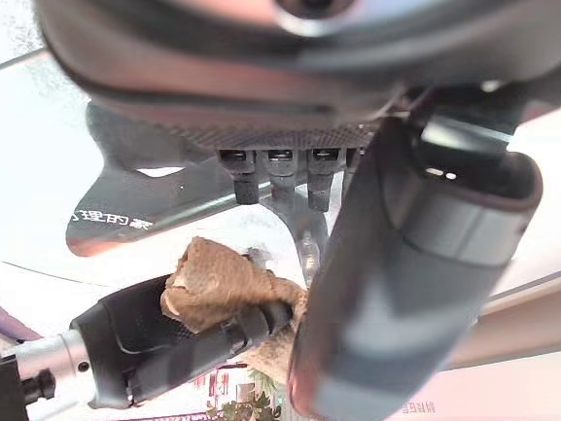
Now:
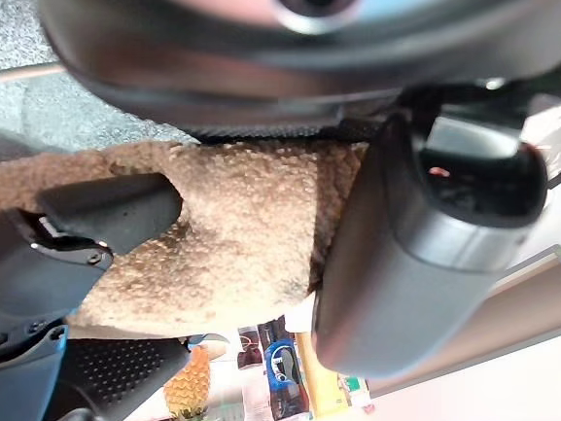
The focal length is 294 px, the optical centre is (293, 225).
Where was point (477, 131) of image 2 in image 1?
moved
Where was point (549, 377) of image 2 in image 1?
out of view
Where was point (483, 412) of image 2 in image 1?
[550, 401]
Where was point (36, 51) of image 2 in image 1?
hidden
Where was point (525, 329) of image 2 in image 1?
out of view
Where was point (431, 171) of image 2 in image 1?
on the gripper
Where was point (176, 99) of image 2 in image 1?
on the gripper
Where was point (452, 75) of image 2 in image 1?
on the gripper
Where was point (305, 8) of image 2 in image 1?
on the gripper
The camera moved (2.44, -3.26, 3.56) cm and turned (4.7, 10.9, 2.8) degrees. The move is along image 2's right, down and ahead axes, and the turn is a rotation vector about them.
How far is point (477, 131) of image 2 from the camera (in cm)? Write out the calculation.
In image 1: it moved, so can't triangulate
Depth by eye ≈ 5.1 cm
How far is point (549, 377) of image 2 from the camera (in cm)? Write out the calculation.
In image 1: out of view, so can't triangulate
Depth by eye ≈ 107.4 cm
